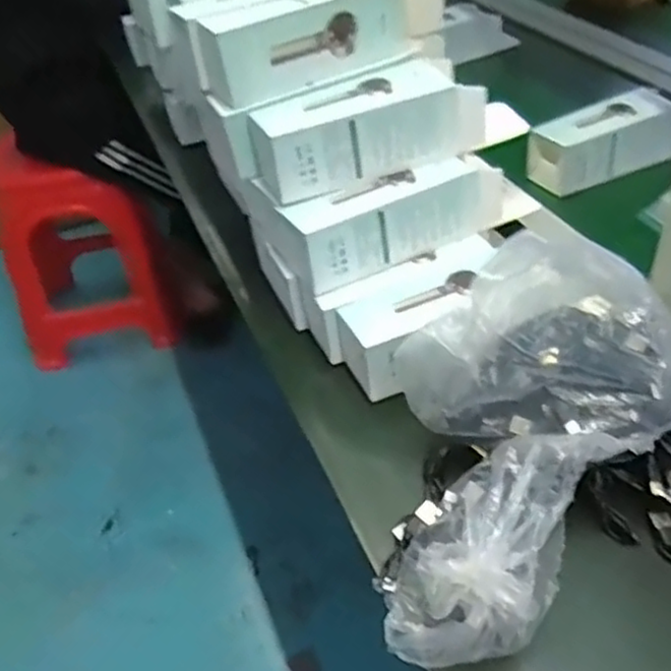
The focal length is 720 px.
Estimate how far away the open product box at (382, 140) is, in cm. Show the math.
Edge pixels: (256, 165), (485, 90)
Real size ≈ 20.8 cm
Apparent size = √((485 - 256)² + (165 - 90)²) = 241 px
Depth = focal length × real size / apparent size = 720 × 20.8 / 241 = 62.1 cm
